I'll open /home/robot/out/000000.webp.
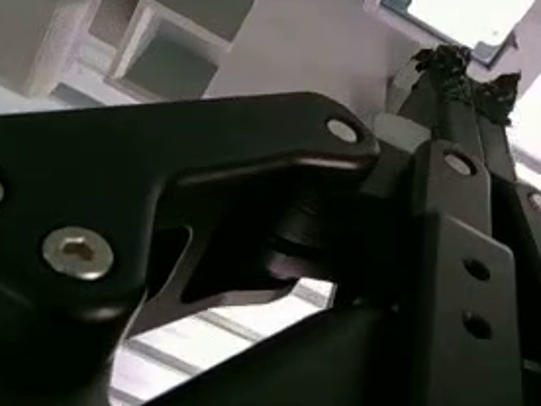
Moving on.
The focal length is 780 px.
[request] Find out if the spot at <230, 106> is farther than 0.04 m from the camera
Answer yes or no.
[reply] Yes.
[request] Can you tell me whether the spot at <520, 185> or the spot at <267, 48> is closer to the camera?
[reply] Closer: the spot at <520, 185>
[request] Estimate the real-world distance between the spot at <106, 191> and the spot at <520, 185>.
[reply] I get 0.072 m.
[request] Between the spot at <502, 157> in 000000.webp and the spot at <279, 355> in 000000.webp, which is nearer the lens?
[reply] The spot at <279, 355> in 000000.webp is nearer the lens.
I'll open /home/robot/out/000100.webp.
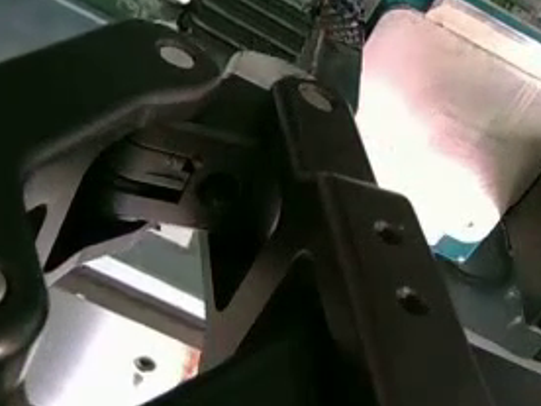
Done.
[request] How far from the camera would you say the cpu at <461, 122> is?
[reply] About 0.144 m from the camera.
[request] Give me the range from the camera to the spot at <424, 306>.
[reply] Maybe 0.079 m.
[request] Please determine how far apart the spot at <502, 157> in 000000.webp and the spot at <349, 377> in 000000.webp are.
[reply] Roughly 0.074 m.
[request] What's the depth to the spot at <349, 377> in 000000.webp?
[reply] Roughly 0.079 m.
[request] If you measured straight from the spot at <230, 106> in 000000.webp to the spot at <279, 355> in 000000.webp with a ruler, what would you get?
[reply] Roughly 0.042 m in a straight line.
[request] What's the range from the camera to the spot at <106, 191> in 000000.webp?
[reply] It's about 0.087 m away.
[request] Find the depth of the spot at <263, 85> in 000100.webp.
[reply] 0.119 m.
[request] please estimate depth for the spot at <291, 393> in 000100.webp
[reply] I'd say 0.073 m.
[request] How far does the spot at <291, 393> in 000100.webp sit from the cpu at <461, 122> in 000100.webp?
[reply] Estimated: 0.085 m.
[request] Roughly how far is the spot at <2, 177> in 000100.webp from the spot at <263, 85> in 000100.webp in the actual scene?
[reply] Roughly 0.049 m in a straight line.
